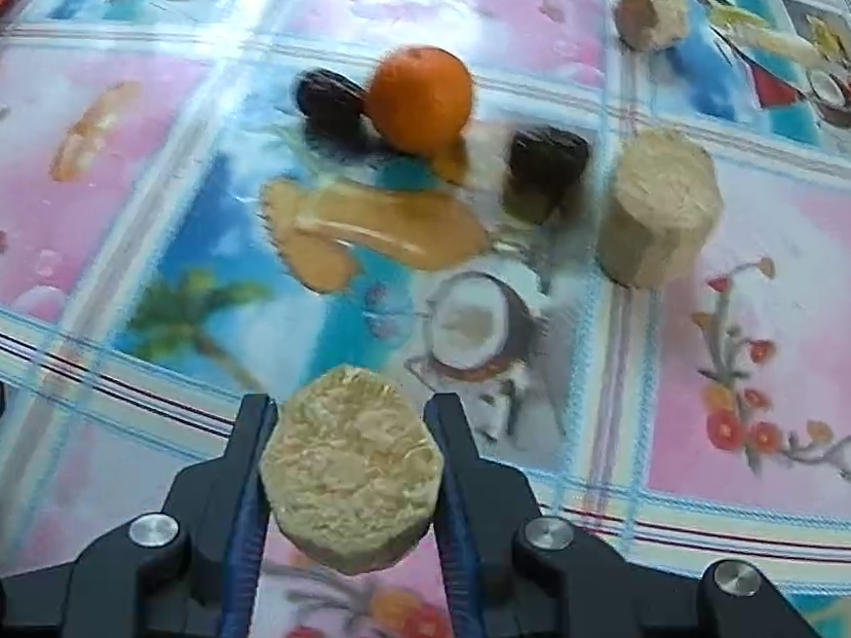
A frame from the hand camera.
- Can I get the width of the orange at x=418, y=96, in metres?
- Looks like 0.032 m.
